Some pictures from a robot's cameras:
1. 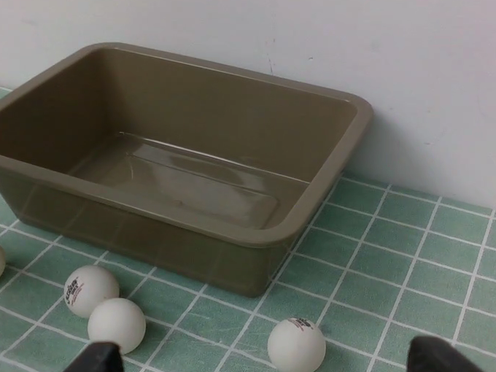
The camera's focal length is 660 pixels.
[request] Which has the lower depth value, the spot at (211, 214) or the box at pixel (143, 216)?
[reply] The box at pixel (143, 216)
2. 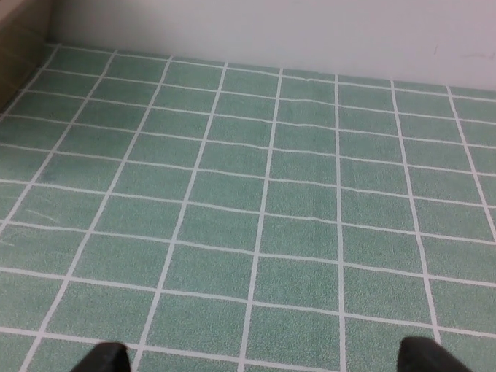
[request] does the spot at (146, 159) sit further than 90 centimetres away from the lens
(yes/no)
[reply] No
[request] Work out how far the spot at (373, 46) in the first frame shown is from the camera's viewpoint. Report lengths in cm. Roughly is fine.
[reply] 58 centimetres
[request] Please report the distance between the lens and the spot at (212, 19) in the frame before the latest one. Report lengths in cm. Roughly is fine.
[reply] 63 centimetres
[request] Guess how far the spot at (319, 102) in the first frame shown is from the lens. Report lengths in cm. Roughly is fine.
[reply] 60 centimetres
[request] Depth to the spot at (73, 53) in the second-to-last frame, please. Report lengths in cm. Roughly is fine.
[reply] 73 centimetres
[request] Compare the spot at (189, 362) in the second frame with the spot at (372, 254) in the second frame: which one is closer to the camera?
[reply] The spot at (189, 362) in the second frame
